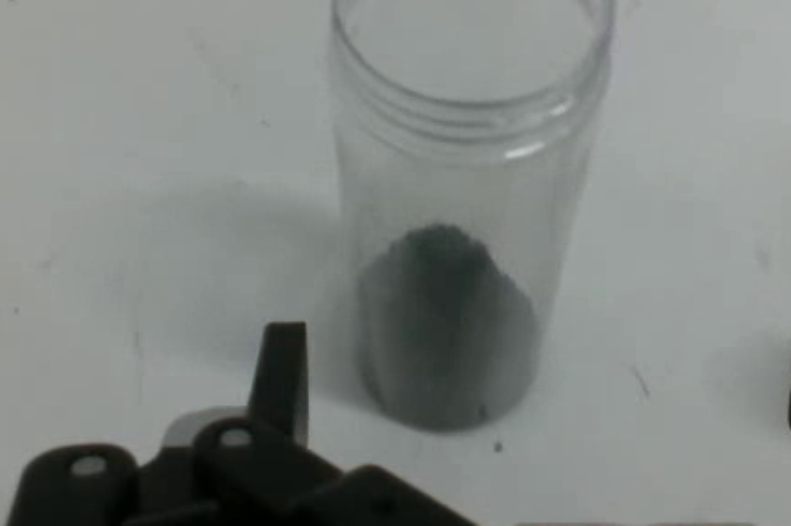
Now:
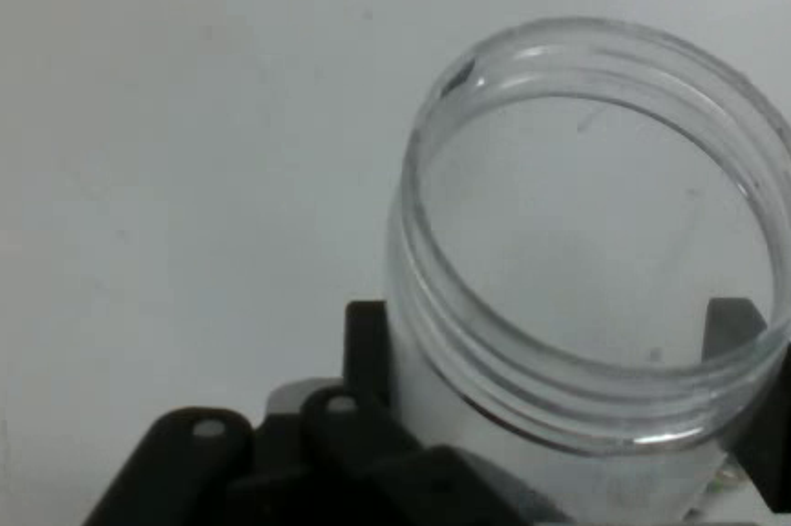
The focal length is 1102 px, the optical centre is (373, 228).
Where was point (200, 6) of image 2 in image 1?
out of view
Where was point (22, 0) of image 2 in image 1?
out of view
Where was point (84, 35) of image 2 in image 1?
out of view
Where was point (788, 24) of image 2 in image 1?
out of view
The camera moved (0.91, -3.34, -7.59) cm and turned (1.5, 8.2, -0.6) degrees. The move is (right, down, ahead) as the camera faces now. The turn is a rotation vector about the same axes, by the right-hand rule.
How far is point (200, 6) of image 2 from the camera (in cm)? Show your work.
In image 1: out of view, so can't triangulate
Depth ≈ 58.7 cm
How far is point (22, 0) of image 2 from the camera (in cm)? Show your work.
In image 1: out of view, so can't triangulate
Depth ≈ 57.7 cm
